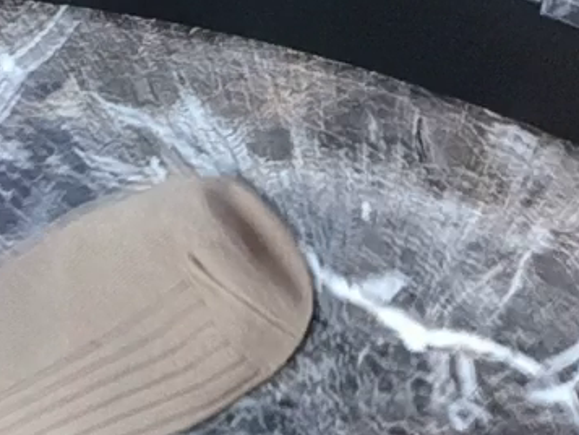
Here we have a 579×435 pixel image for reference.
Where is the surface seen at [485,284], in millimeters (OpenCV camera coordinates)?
(57, 18, 153)

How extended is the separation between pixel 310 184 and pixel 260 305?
0.041 metres

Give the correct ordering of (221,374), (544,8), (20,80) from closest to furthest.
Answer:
(544,8) → (221,374) → (20,80)

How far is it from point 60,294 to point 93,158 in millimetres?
50

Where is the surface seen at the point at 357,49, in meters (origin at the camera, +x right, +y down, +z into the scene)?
(0.023, -0.055, 0.179)

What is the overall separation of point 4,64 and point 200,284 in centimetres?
13.8

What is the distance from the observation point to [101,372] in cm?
15.2

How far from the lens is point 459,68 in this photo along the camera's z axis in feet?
0.540

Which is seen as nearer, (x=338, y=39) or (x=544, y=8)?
(x=544, y=8)

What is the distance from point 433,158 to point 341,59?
0.047 metres

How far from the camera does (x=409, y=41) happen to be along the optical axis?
0.536 feet

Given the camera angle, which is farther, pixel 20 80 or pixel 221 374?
pixel 20 80

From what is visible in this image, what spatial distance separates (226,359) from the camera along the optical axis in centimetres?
15.1

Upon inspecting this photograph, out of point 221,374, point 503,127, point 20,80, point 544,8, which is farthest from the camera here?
point 20,80

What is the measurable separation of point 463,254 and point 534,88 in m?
0.055

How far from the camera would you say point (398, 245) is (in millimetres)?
160

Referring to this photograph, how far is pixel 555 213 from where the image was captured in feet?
0.523

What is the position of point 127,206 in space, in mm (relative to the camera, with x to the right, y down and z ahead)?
(-52, -4, 174)

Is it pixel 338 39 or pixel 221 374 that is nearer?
pixel 221 374

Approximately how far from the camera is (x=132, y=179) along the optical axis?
0.178 meters

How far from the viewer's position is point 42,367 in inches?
6.06

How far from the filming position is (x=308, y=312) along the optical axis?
154 mm

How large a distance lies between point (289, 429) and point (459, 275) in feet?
0.211
